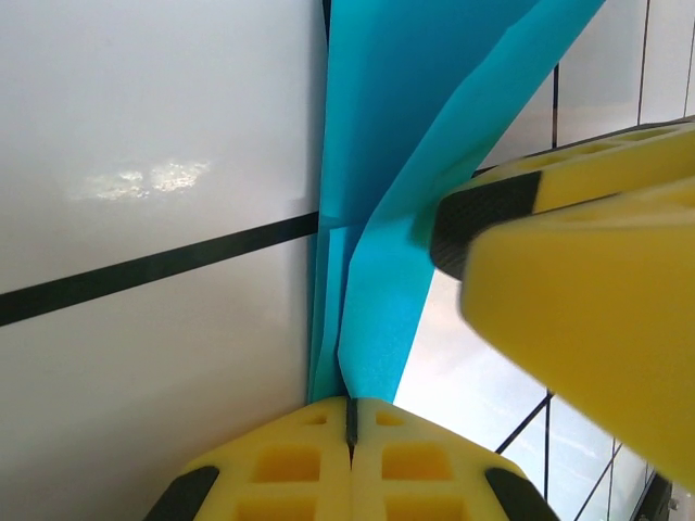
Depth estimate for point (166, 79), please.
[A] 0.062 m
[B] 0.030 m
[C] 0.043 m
[A] 0.062 m
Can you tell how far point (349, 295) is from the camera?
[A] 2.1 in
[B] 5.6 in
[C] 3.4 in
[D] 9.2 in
[C] 3.4 in
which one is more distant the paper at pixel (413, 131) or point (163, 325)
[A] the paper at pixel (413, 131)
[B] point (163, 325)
[A] the paper at pixel (413, 131)
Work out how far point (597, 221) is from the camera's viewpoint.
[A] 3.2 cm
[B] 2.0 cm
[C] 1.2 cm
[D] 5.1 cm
[D] 5.1 cm
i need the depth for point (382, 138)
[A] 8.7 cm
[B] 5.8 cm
[A] 8.7 cm
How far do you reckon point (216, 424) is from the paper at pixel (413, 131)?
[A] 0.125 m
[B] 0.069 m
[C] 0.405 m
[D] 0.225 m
[B] 0.069 m
